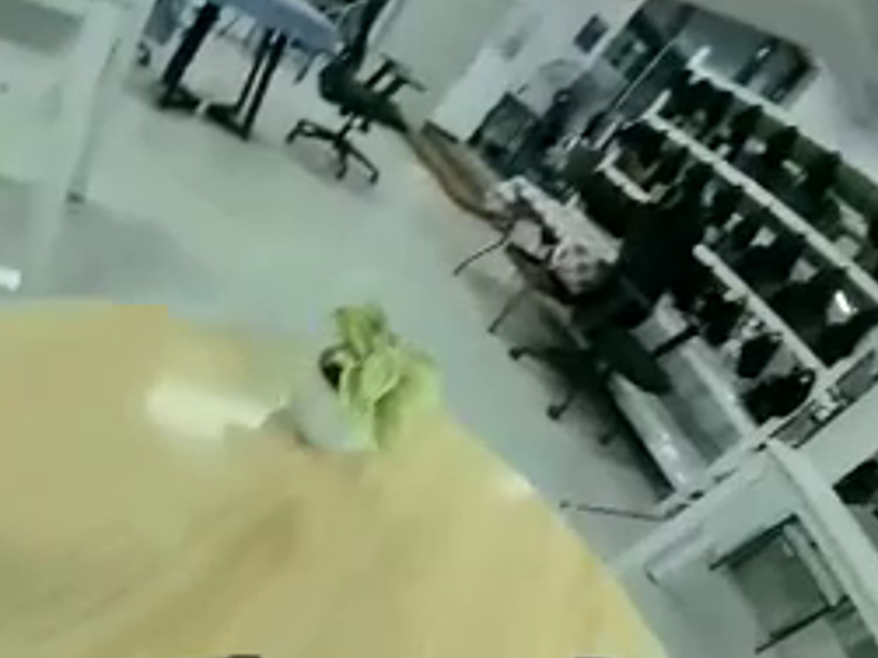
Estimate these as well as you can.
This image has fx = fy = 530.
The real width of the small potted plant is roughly 75 millimetres.
